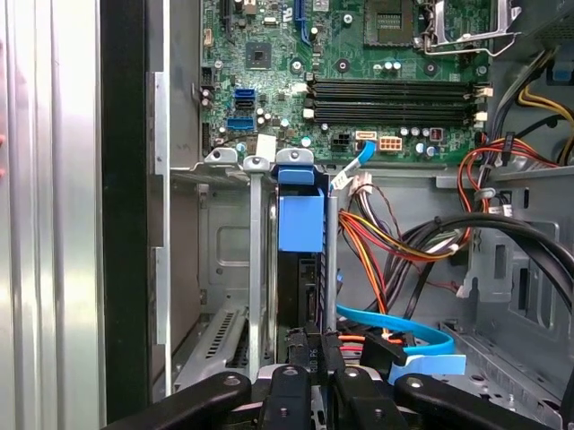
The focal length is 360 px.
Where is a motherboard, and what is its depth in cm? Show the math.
Location: (326, 76)
Edge pixels: (200, 82), (487, 82)
Size in pixels = 487 - 200 = 287 px
Physical size: about 23.7 cm
Distance = focal length * physical size / size in pixels = 360 * 23.7 / 287 = 29.7 cm
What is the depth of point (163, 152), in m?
0.155
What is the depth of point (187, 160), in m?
0.268
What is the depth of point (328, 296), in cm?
17.6
